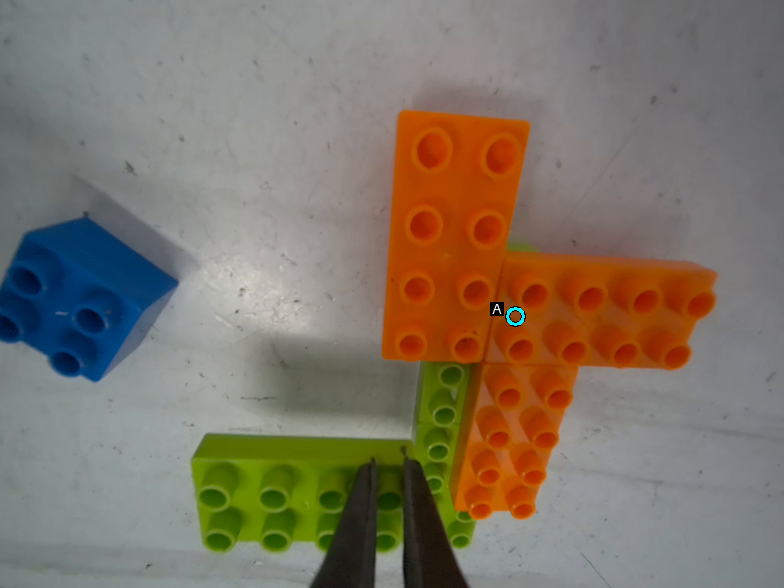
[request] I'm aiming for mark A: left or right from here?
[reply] Right
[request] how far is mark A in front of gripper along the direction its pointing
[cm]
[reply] 2.1 cm
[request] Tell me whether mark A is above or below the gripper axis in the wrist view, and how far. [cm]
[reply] Up: 3.9 cm
